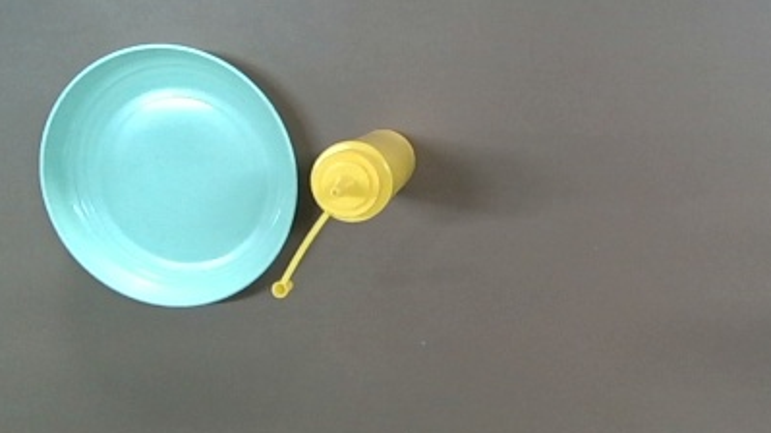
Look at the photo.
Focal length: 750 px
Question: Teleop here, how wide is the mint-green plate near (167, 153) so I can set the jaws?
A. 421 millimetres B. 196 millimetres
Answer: B

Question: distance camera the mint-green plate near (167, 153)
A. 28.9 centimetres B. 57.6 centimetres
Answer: B

